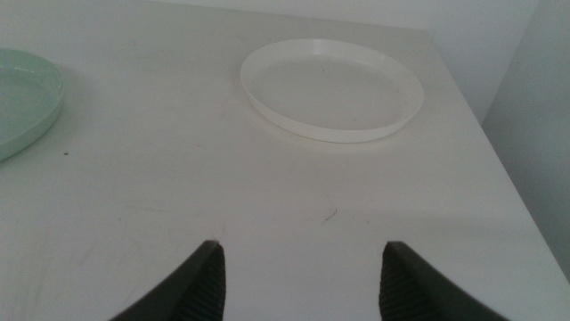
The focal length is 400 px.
Question: Which side of centre would the mint green bowl at pixel column 26, row 94 appear on in a copy of this photo wrongly mirrored left-to-right twice, right or left?
Answer: Left.

Question: If you ran np.flipud on the photo, which side would the mint green bowl at pixel column 26, row 94 appear on, left or right?
Answer: Left.

